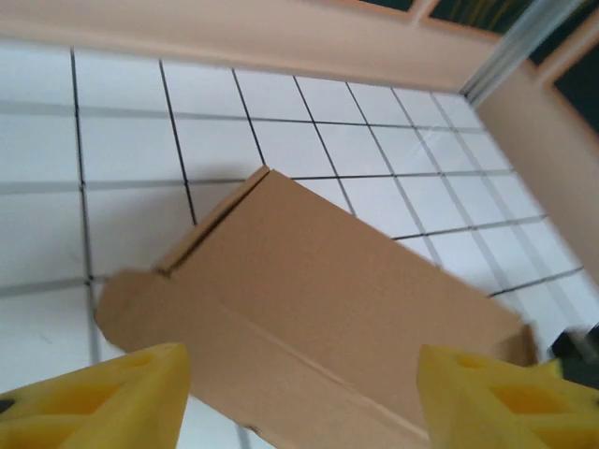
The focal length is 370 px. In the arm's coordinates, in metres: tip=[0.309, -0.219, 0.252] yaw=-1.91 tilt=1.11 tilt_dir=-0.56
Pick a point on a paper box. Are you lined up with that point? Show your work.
Paper box: pixel (328, 271)
Going straight down, the gripper lands at: (174, 438)
Offset right in the image ≈ 0.079 m
Offset up in the image ≈ 0.104 m
Image right, in the arm's axes = (cos(yaw), sin(yaw)) = (cos(-1.91), sin(-1.91)) = (-0.333, -0.943)
Image up, in the arm's axes = (-sin(yaw), cos(yaw)) = (0.943, -0.333)
Move = offset right × image right + offset up × image up = 0.079 × (-0.333, -0.943) + 0.104 × (0.943, -0.333) = (0.072, -0.109) m
Target = tip + move = (0.309, -0.219) + (0.072, -0.109) = (0.381, -0.328) m
Distance to move = √(0.072² + (-0.109)²) = 0.131 m
Lined up (within 0.02 m)? 0.131 ≥ 0.02, so no
